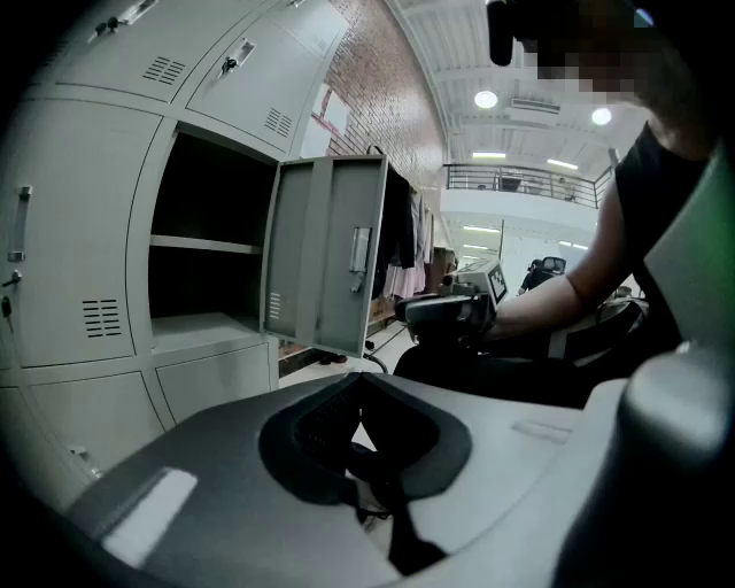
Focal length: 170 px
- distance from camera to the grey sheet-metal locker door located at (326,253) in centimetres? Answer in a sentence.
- In camera coordinates, the grey sheet-metal locker door located at (326,253) has a depth of 34.7 cm.
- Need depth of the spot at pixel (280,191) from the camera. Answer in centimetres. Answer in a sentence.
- In this image, the depth of the spot at pixel (280,191) is roughly 34.9 cm.
